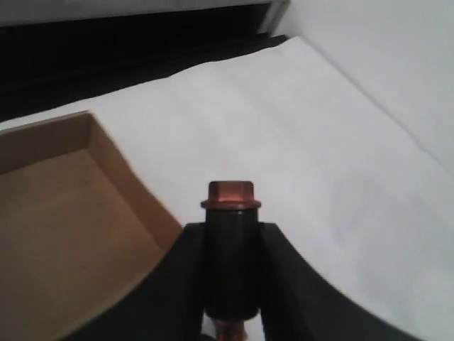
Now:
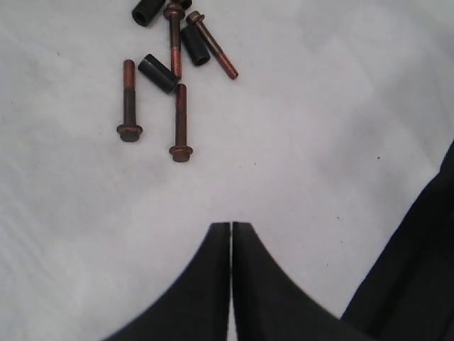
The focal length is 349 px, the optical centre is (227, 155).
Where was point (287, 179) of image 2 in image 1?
out of view
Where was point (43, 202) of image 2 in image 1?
out of view
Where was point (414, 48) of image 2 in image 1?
out of view
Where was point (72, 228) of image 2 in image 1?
out of view
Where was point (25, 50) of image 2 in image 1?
out of view
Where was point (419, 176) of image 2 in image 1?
out of view
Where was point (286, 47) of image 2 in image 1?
out of view
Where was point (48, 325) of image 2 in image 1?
out of view
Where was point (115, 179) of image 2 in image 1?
out of view
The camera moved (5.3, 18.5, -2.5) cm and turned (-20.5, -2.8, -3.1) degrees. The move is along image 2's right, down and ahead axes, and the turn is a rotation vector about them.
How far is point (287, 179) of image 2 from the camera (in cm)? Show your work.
Match in image 1: out of view, so can't triangulate
Depth ≈ 33.7 cm
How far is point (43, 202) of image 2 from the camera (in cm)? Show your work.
Match in image 1: out of view, so can't triangulate
Depth ≈ 24.6 cm
